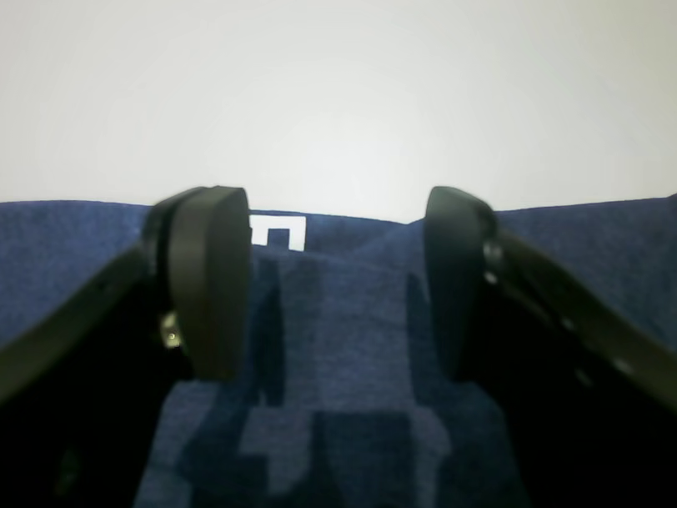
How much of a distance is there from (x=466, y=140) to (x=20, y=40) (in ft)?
0.677

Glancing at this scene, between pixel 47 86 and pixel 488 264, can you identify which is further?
pixel 47 86

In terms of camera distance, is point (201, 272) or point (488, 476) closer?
point (201, 272)

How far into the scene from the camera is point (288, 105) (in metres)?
0.202

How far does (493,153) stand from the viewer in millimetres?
194

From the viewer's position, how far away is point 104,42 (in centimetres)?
20.9

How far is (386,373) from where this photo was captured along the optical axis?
16.1 centimetres

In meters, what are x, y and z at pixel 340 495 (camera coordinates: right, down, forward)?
(0.001, 0.081, 0.155)

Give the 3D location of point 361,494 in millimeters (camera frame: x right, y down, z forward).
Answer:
(8, 80, 154)

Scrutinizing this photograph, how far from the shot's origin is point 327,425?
0.159 m

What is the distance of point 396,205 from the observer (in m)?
0.193

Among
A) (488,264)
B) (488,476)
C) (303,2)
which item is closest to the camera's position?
(488,264)

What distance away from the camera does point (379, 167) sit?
0.196m

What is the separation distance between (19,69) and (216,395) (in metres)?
0.173

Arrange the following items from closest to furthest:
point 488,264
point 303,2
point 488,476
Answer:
1. point 488,264
2. point 488,476
3. point 303,2

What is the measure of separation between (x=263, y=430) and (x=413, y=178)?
0.115 meters

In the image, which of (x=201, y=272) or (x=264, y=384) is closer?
(x=201, y=272)

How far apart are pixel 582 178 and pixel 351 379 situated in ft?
0.424

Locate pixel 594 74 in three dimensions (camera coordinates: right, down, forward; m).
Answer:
(0.115, -0.080, 0.196)

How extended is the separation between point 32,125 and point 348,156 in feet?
0.457

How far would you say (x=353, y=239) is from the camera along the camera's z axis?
0.177 metres

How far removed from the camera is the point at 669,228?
16.2cm

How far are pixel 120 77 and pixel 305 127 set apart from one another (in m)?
0.086
